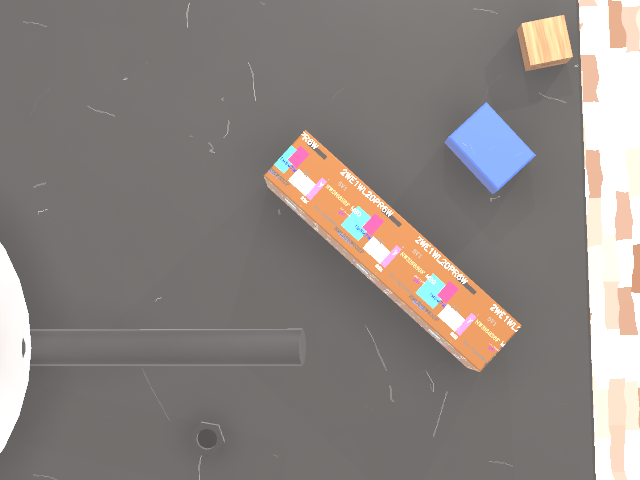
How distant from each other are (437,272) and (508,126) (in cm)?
11.9

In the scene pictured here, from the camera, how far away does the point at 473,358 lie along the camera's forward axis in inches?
40.73

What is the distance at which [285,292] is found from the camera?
44.48 inches

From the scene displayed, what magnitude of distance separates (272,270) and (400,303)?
0.316ft

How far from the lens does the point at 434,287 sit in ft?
3.400

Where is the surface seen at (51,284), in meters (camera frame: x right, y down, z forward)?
(-0.170, 0.028, 1.130)

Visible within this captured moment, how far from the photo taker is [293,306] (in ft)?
3.706

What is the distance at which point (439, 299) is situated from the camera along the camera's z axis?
103.6cm

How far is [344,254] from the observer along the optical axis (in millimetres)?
1101

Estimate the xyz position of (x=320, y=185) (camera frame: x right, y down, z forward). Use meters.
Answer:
(0.000, -0.032, 1.039)

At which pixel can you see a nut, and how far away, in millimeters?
(198,446), 1115 millimeters

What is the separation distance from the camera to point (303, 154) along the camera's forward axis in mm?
1040

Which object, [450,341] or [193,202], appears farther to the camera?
[193,202]

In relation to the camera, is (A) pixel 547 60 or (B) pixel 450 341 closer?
(B) pixel 450 341

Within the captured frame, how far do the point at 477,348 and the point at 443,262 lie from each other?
0.176 ft

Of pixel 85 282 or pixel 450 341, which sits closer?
pixel 450 341

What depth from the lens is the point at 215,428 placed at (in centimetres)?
111.6

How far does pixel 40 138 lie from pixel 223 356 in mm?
194
